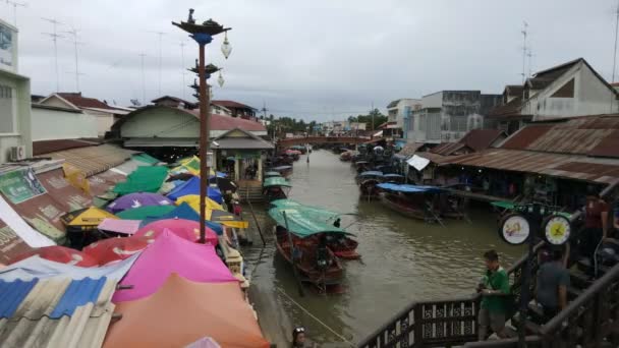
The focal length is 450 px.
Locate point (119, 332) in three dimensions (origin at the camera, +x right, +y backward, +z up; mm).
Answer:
(-2469, -5906, -2059)

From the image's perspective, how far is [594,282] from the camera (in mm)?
6039

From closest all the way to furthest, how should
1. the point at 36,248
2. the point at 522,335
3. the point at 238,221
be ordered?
the point at 522,335, the point at 36,248, the point at 238,221

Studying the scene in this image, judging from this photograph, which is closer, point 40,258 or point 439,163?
point 40,258

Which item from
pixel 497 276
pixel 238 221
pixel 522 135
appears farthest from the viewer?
pixel 522 135

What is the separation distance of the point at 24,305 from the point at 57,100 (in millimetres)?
31676

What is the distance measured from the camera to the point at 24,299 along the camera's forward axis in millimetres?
6113

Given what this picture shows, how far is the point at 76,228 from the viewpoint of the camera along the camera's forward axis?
40.3 feet

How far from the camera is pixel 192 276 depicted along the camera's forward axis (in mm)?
7445

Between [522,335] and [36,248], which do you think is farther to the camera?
[36,248]

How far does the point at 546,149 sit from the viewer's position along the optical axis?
2536cm

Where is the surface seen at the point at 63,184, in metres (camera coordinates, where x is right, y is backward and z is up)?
(-8.14, -15.04, -0.35)

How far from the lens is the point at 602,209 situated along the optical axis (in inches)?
271

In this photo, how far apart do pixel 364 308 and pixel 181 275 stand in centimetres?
829

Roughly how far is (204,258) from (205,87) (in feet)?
11.9

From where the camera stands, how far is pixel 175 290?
6648mm

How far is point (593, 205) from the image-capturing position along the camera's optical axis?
6.96m

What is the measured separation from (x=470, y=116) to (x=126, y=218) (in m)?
35.2

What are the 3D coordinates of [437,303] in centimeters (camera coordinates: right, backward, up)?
(210, -747, -214)

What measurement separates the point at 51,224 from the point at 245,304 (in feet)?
24.9

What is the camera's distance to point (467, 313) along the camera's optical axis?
7602 millimetres

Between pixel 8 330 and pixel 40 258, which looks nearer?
pixel 8 330

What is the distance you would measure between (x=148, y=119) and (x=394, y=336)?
28983 mm
